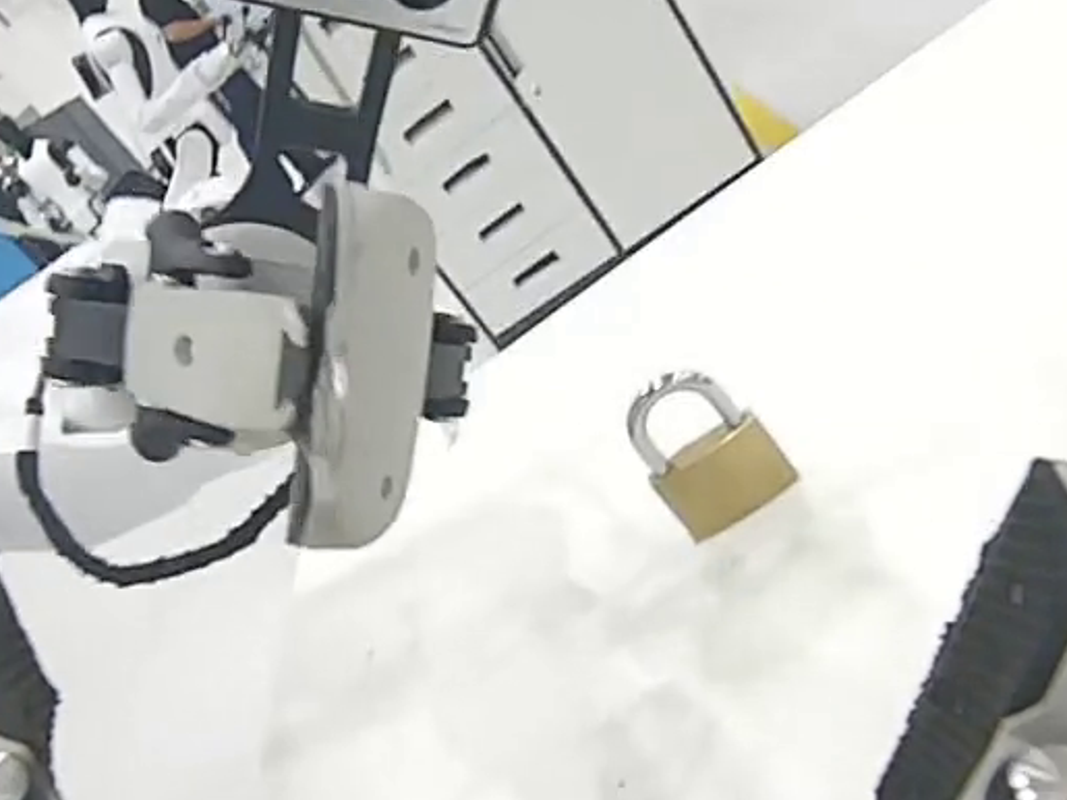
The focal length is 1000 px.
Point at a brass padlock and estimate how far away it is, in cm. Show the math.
Location: (732, 473)
Opposite edges: (655, 486), (748, 416)
Apparent size = √((748 − 655)² + (486 − 416)²) = 116 px
True size ≈ 4.0 cm
Distance = focal length × true size ÷ apparent size = 1000 × 4.0 ÷ 116 = 34.5 cm
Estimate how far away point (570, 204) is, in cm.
240.6
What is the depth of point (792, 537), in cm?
33.2
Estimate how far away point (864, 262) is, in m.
0.421
